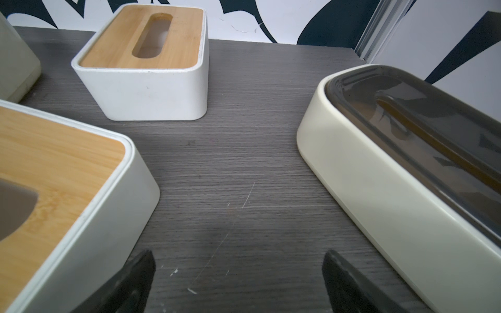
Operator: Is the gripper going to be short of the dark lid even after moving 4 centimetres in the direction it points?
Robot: yes
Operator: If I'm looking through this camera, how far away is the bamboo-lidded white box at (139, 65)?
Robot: 17.2 centimetres
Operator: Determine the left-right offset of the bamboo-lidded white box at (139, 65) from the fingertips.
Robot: left: 10.1 centimetres
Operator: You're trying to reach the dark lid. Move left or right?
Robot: right
